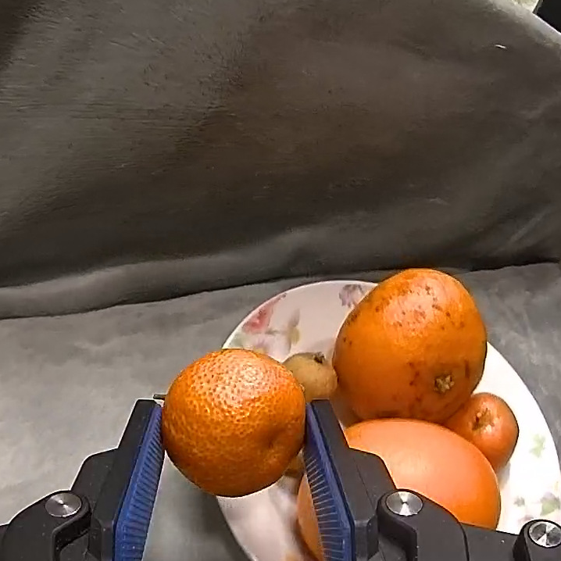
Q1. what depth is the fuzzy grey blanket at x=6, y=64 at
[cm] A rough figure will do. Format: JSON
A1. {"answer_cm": 15}

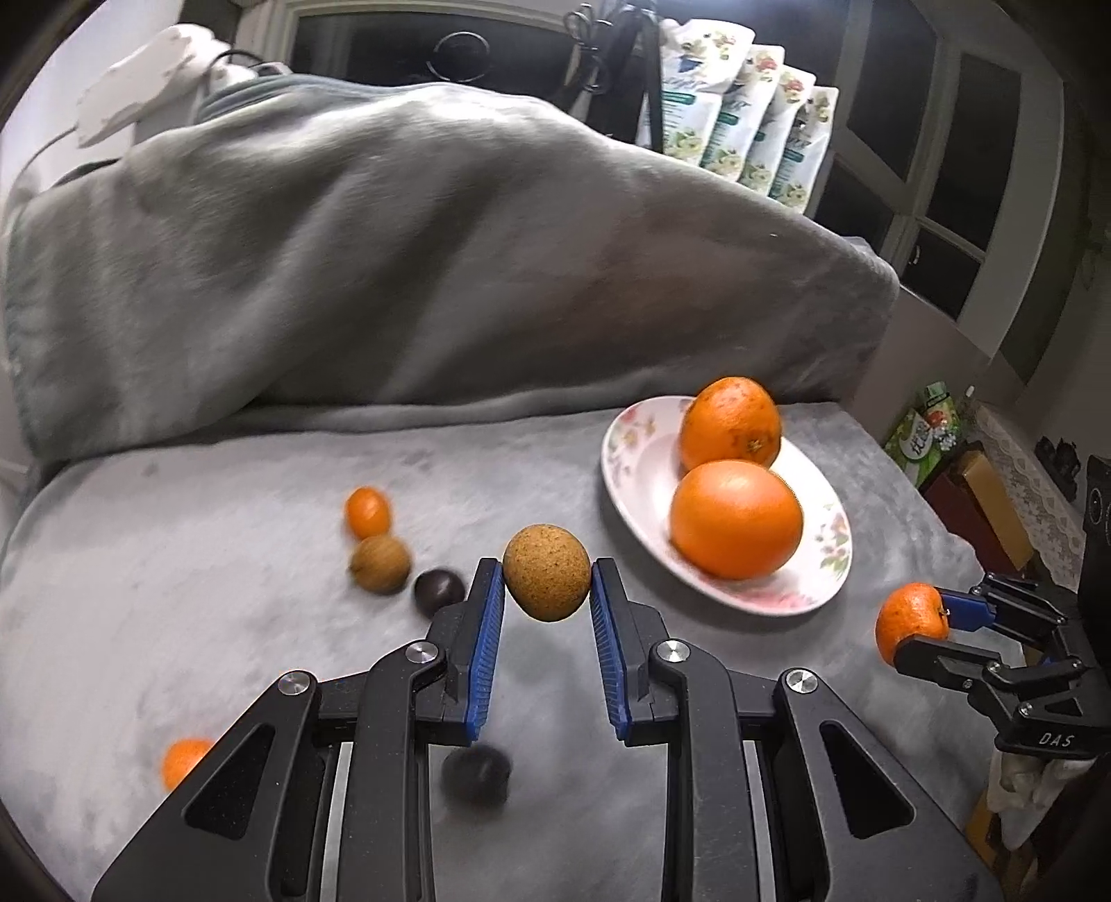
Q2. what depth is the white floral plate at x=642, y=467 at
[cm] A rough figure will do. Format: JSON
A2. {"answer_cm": 26}

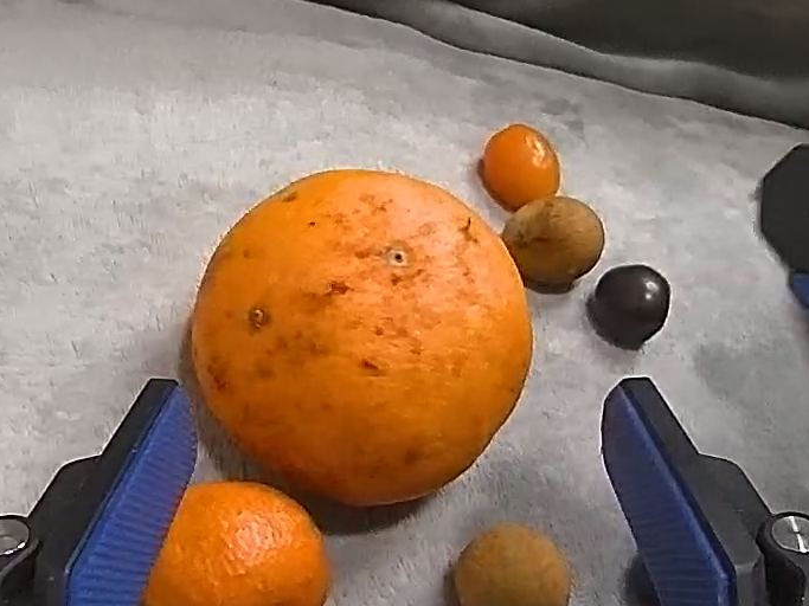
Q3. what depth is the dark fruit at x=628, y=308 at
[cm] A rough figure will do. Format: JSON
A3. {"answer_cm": 20}

